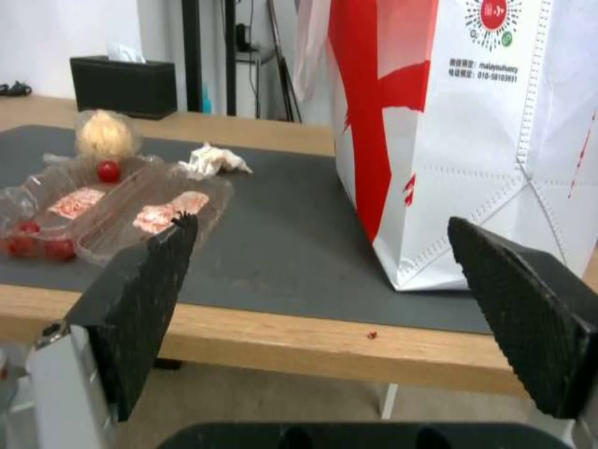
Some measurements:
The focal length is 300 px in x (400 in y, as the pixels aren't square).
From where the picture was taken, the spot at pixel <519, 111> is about 26 centimeters away.
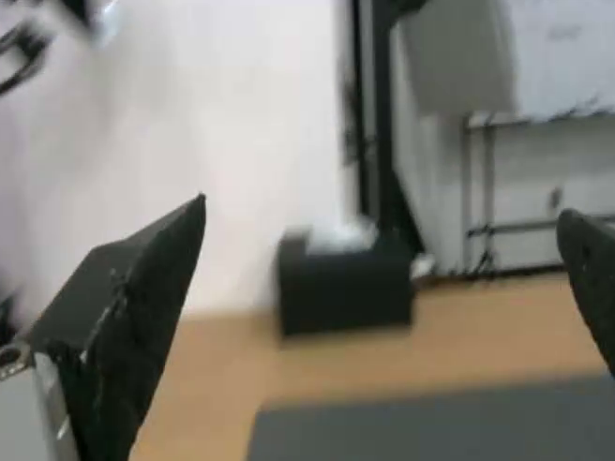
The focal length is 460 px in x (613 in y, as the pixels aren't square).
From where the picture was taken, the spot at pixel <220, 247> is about 77 centimeters away.
